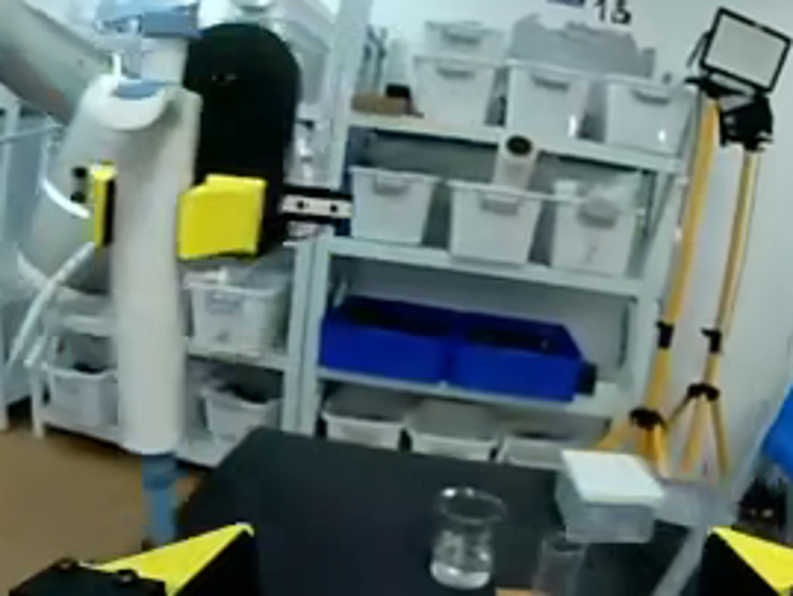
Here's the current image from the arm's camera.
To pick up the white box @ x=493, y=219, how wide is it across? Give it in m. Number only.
0.252

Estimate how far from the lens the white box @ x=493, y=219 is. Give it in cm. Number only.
187.5

